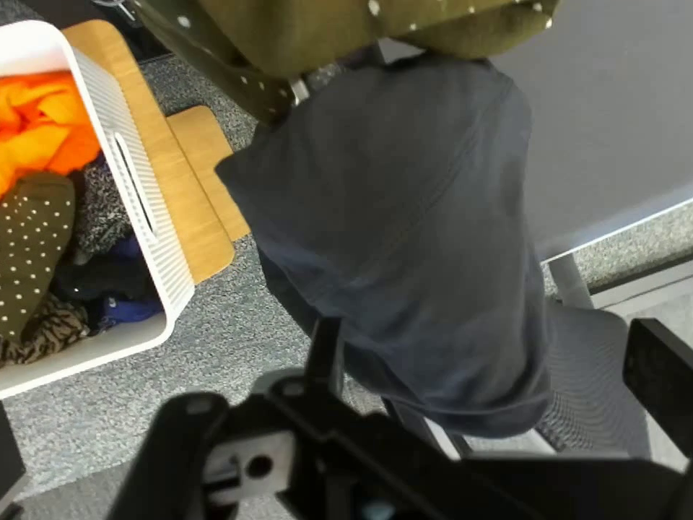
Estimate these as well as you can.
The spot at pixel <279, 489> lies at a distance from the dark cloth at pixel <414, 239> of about 3.5 in.
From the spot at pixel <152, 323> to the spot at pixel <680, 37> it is 26.7 in.
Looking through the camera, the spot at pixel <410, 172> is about 6.8 in away.
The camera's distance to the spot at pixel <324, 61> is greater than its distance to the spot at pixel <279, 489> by 2.2 in.
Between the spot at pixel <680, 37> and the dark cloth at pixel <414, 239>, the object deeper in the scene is the spot at pixel <680, 37>.
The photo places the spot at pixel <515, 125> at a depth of 9.3 in.
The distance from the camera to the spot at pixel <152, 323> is 21.9 in.
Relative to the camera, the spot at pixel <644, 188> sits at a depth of 24.0 in.
